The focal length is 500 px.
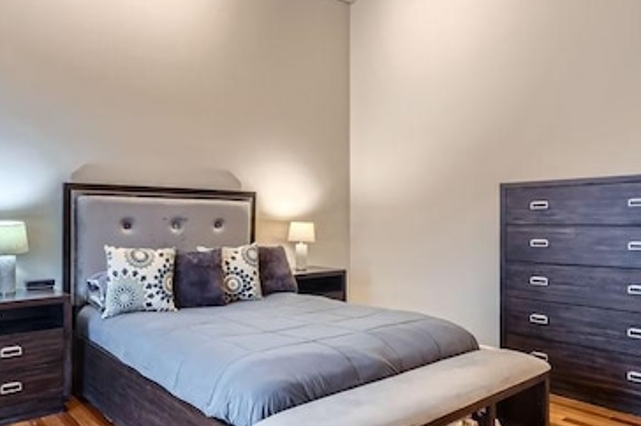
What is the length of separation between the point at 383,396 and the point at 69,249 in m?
2.33

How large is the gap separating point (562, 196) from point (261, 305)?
1.93 m

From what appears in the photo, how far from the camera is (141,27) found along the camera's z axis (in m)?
3.66

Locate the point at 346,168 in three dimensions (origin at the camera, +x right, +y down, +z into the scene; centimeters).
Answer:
(22, -44, 516)

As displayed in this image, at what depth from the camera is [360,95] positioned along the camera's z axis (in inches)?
202

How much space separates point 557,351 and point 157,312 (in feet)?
8.01

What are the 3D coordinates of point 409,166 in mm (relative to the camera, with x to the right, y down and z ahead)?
(753, -400, 4652)

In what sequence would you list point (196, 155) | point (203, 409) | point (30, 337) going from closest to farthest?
point (203, 409)
point (30, 337)
point (196, 155)

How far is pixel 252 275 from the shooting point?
3367 mm

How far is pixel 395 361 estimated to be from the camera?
7.11 ft

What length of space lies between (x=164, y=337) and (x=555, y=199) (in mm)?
2459

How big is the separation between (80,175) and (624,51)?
3578mm

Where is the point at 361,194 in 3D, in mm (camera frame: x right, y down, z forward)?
(372, -169, 5076)

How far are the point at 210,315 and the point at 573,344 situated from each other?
218 cm

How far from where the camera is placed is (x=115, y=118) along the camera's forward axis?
348 centimetres

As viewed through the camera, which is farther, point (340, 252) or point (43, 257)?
point (340, 252)

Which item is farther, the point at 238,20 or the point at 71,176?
the point at 238,20

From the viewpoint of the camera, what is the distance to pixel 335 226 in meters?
5.05

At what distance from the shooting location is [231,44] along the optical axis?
426 centimetres

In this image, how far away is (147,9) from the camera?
3692 mm

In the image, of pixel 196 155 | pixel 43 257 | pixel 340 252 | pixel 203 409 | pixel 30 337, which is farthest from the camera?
pixel 340 252

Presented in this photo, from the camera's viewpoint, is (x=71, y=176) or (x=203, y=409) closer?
(x=203, y=409)

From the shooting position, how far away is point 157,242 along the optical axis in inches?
137
